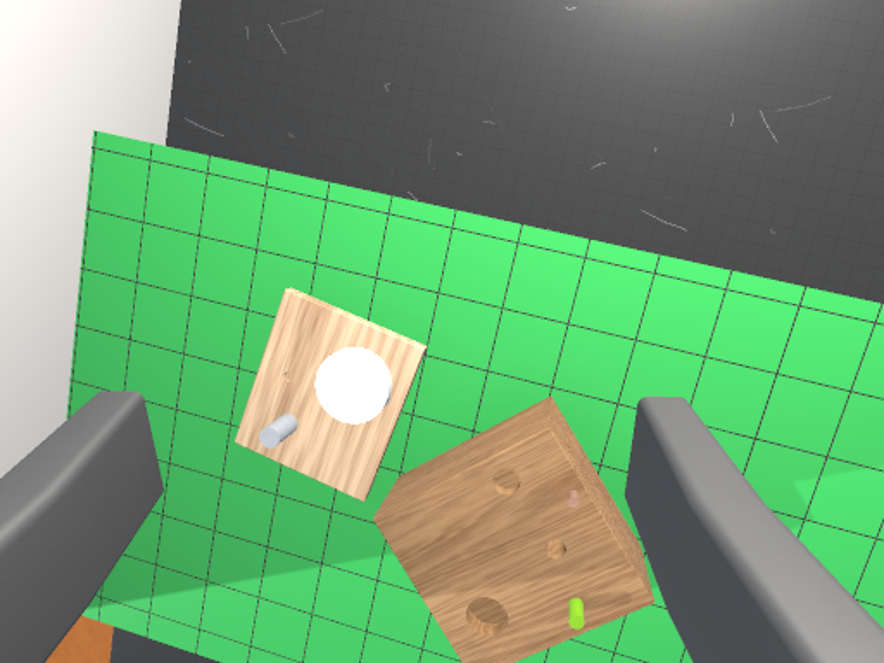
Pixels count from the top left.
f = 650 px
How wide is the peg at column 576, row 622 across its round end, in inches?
0.3
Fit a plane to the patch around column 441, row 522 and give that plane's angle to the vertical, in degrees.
90
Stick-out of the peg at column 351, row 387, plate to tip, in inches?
0.4
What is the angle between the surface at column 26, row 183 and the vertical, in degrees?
0
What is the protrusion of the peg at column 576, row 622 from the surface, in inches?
0.7
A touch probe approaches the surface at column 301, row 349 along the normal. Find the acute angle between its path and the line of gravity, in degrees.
0
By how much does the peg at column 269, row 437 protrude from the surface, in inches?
1.2
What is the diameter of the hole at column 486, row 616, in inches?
1.0
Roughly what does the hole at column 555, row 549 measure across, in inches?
0.5
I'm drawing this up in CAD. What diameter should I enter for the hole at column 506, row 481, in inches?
0.6
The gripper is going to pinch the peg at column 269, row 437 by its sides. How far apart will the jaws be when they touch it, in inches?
0.6
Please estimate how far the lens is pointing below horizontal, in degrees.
76
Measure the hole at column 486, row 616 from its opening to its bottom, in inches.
0.5
